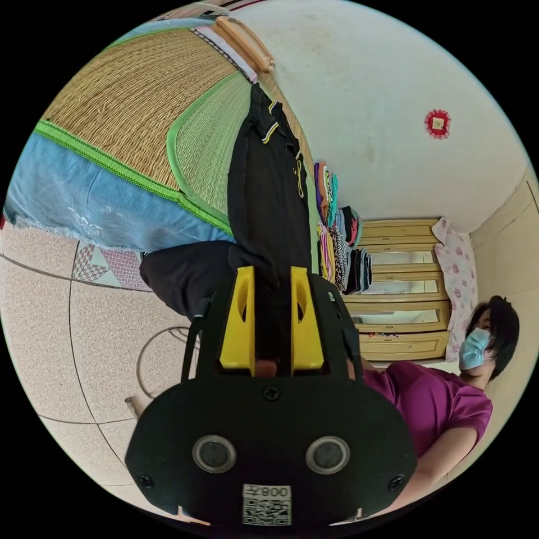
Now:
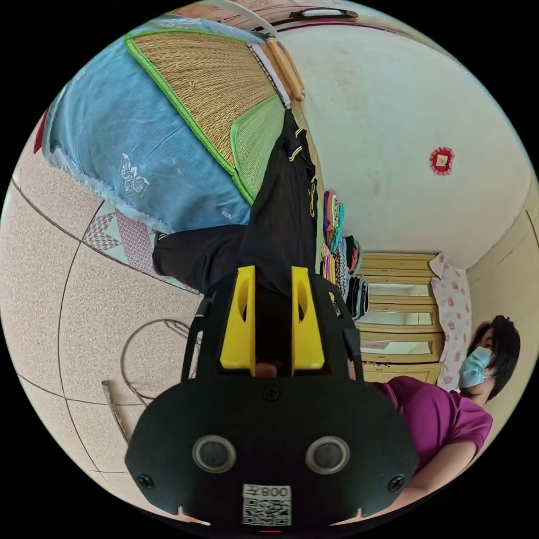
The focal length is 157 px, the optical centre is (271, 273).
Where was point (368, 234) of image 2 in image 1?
[366, 202]
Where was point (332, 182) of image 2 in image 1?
[321, 152]
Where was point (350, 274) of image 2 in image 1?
[351, 247]
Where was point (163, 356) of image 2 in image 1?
[175, 361]
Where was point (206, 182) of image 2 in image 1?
[152, 217]
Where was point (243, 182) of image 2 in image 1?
[196, 201]
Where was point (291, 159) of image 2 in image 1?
[265, 141]
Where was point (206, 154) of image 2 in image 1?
[137, 189]
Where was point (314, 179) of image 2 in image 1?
[299, 155]
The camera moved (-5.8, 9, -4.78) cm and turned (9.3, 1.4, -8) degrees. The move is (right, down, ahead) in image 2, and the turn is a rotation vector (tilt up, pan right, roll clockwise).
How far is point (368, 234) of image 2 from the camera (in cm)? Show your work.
Match in image 1: (366, 202)
Lens distortion: too large to triangulate
Depth by eye ≈ 198.6 cm
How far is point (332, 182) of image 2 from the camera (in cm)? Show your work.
Match in image 1: (321, 152)
Lens distortion: too large to triangulate
Depth by eye ≈ 142.4 cm
